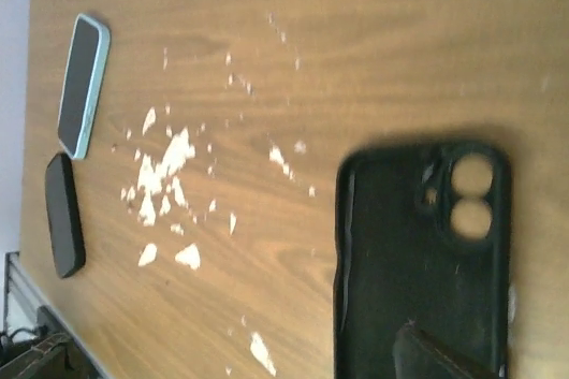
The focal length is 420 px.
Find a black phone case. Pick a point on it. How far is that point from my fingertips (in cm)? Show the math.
Where the fingertips would meet: at (240, 355), depth ≈ 9.6 cm
Black phone case: at (406, 268), depth ≈ 19.1 cm
Ahead = object depth − fingertip depth = 19.1 − 9.6 = 9.5 cm
Right of the fingertips ≈ 7.6 cm
Down from the fingertips ≈ -0.6 cm
Total distance = √(ahead² + right² + down²) = √(9.5² + 7.6² + (-0.6)²) = 12.2 cm
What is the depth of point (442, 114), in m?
0.181
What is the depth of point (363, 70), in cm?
21.0
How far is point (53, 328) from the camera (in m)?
0.564
